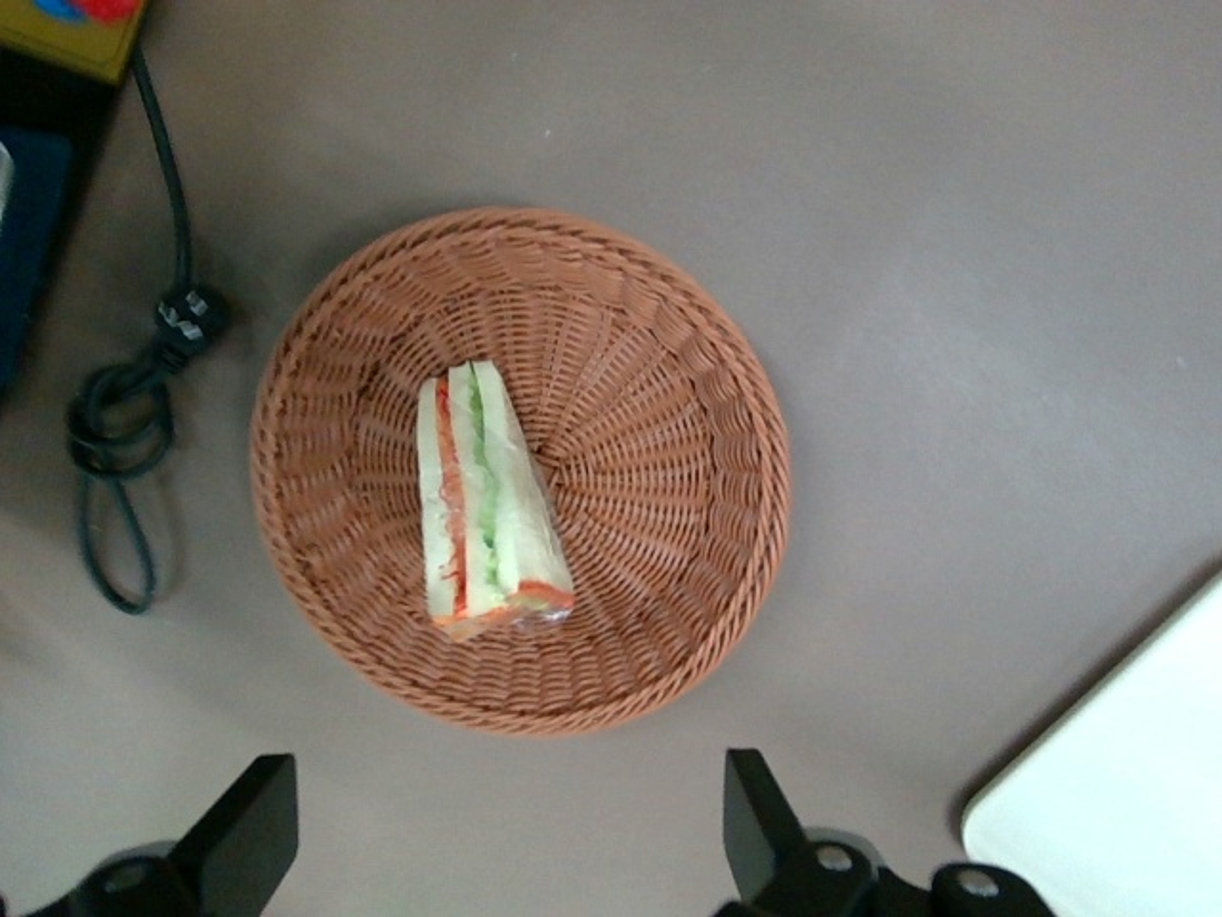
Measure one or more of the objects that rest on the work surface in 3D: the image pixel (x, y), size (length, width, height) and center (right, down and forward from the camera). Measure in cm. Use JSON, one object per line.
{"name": "black coiled cable", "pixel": [121, 421], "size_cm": [32.1, 8.5, 2.9], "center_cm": [-27.4, -6.1, 44.2]}

